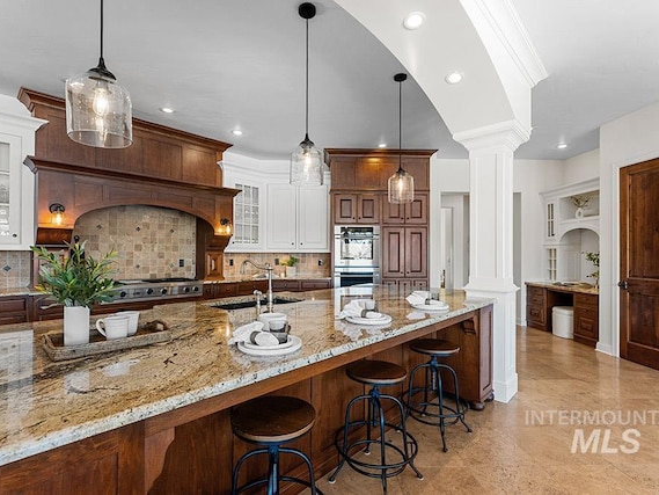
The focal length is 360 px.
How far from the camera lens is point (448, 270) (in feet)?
23.9

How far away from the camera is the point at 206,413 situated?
111 centimetres

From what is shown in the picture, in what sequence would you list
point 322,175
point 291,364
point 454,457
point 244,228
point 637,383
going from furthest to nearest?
point 244,228 → point 637,383 → point 322,175 → point 454,457 → point 291,364

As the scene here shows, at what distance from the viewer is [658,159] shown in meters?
3.89

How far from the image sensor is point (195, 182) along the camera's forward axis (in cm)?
482

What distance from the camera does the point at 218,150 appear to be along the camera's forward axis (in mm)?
5103

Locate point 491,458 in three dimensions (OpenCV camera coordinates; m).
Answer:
(1.00, 1.31, 2.26)

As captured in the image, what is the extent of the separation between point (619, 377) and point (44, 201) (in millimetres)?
5995

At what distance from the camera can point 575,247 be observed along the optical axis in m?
6.07

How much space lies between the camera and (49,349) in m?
1.31

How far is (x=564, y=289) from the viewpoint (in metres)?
5.26

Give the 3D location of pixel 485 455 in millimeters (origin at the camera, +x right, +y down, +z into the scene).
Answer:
(983, 1306, 2295)

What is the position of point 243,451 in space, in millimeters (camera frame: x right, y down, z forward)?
(-398, 944, 1674)

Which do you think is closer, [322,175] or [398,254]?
[322,175]

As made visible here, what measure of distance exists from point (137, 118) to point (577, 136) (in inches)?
223

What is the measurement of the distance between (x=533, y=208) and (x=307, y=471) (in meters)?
5.90

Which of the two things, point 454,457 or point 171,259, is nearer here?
point 454,457

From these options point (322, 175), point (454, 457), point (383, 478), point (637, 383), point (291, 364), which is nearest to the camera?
point (291, 364)

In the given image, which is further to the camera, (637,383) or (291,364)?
(637,383)

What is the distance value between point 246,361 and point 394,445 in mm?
1473

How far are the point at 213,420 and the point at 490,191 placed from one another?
2.79 metres

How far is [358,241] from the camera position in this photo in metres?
5.39

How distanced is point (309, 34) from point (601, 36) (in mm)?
2180
